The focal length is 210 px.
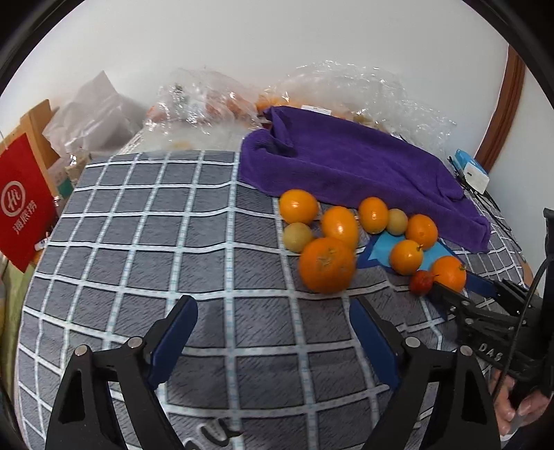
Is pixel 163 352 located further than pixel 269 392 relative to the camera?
No

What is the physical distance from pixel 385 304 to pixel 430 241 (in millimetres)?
98

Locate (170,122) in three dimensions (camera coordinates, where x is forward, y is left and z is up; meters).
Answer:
(0.243, 0.147, 0.168)

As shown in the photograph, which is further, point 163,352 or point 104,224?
point 104,224

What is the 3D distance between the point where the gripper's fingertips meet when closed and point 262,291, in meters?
0.012

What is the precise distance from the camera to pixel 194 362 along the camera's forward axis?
104 mm

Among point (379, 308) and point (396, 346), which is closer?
point (396, 346)

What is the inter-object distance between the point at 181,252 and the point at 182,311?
7.5 centimetres

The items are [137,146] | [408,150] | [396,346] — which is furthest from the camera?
[408,150]

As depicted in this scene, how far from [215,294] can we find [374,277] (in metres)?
0.123

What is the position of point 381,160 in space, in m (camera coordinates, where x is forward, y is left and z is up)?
(0.300, -0.177, 0.130)

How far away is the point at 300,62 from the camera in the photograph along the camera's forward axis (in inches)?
13.44

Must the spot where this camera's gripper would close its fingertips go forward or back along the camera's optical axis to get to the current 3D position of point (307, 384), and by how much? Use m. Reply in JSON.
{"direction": "back", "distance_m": 0.028}

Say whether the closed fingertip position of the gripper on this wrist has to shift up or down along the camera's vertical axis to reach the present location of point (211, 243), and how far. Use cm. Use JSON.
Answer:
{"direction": "up", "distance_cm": 3.2}

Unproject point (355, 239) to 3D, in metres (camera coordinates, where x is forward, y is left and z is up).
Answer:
(0.164, -0.067, 0.001)

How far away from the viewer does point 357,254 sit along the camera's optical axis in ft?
0.580

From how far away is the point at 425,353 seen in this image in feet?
0.186

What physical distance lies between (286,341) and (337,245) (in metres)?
0.072

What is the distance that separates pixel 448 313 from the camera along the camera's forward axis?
142 millimetres

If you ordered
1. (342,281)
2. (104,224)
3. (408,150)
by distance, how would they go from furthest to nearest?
(408,150) > (104,224) > (342,281)

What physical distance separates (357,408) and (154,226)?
0.208m

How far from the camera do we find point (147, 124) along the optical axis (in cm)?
22.6

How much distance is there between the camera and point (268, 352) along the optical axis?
11.4 cm

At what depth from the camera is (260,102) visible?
1.164ft

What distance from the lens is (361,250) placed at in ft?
0.584

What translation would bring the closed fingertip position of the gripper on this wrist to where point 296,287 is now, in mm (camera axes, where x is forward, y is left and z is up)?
(18, -17, 1)

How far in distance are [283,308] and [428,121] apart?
53.0 centimetres
